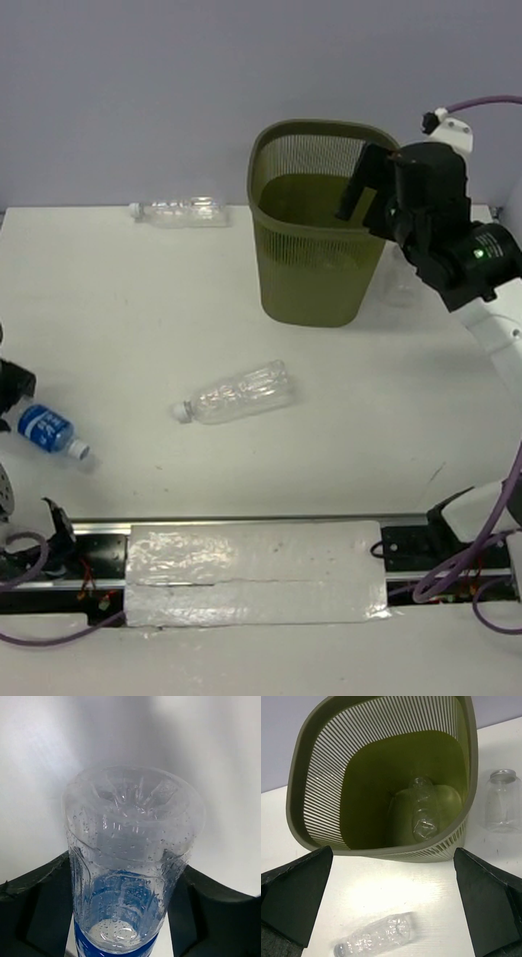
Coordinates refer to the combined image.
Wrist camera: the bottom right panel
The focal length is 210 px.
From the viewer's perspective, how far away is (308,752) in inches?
13.15

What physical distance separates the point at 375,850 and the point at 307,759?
199mm

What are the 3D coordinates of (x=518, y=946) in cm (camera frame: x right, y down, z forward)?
(4.3, 4.0, 6.9)

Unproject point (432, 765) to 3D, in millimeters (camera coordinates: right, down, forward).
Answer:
(90, -133, 465)

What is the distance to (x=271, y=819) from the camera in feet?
2.422

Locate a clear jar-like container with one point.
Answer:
(503, 802)

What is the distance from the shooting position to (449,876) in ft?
1.576

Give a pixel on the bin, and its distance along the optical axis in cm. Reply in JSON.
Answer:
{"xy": [385, 851], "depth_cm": 22.6}

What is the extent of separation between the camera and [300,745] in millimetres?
321

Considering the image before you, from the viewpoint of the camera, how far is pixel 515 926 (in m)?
0.067

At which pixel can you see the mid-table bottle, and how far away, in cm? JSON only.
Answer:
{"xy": [376, 941], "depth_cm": 50.0}

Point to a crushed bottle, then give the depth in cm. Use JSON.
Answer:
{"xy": [422, 817], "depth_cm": 47.8}

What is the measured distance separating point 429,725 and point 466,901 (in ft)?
1.031

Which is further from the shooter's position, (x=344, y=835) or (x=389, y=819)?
(x=389, y=819)

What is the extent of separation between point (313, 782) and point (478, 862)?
30.0 cm

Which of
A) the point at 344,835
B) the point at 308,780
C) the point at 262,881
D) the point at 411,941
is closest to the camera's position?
the point at 262,881

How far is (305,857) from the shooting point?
121mm

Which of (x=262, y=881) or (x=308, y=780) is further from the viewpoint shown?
(x=308, y=780)

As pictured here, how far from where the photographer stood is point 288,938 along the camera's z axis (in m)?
0.097

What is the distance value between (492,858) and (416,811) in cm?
19.6

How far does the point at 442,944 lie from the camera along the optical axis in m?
0.450
